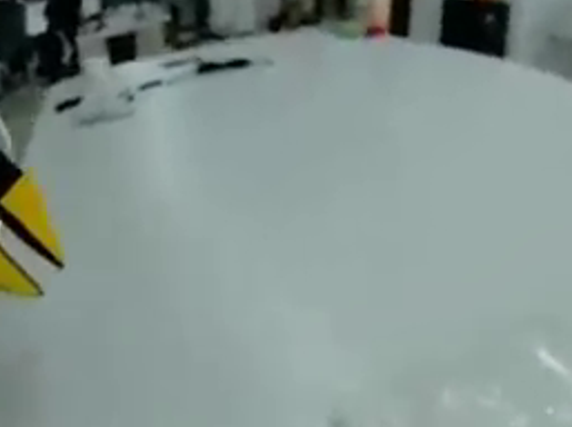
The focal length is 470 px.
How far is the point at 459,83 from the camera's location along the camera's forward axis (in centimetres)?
88.9

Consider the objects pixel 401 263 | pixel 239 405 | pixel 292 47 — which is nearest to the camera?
pixel 239 405

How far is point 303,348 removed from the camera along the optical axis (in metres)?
0.289

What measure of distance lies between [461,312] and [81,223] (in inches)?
15.20

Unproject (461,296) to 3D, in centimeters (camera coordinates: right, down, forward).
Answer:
(12.5, 6.0, 31.6)

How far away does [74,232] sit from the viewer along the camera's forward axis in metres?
0.457

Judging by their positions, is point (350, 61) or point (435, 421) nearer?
point (435, 421)

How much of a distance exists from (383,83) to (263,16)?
4.792 meters

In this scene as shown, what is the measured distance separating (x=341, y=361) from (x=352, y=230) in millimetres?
154

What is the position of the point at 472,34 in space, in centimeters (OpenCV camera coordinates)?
(88.6, -93.2, 212.2)

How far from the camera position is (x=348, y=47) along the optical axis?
1298mm

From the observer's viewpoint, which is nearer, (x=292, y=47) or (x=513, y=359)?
(x=513, y=359)

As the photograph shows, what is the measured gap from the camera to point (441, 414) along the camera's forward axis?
22.9 cm

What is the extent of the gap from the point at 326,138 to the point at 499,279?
1.119 ft

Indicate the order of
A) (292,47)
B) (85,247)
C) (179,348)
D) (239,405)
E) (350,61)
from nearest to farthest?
1. (239,405)
2. (179,348)
3. (85,247)
4. (350,61)
5. (292,47)

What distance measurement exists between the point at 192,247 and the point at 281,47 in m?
1.093

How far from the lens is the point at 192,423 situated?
0.245 meters

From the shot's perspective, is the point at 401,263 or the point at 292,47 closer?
the point at 401,263

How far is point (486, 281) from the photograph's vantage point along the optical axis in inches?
12.96

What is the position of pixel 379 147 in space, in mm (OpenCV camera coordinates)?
(115, -83, 580)

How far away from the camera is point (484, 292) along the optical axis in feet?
1.041

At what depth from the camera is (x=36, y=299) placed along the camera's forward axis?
36.3 centimetres

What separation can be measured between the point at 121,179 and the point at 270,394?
0.391 m
